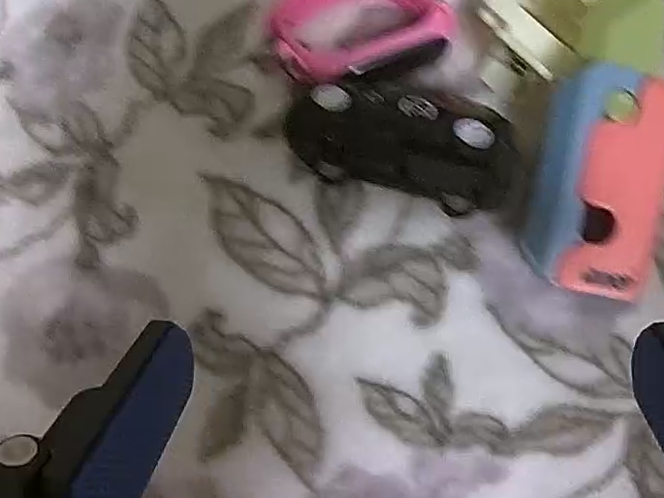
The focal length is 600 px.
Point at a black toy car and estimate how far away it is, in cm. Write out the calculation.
Location: (413, 140)
Edges: (289, 110), (515, 171)
Span in pixels = sqrt((515 - 289)**2 + (171 - 110)**2) = 234 px
True span ~ 7.3 cm
Depth = focal length * true span / span in pixels = 600 * 7.3 / 234 = 18.7 cm
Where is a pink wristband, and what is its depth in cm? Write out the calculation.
Location: (419, 40)
Edges: (267, 28), (453, 12)
Span in pixels = sqrt((453 - 267)**2 + (28 - 12)**2) = 187 px
True span ~ 6.9 cm
Depth = focal length * true span / span in pixels = 600 * 6.9 / 187 = 22.1 cm
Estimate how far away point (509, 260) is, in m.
0.19
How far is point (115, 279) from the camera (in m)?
0.19
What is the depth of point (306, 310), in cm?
18.7
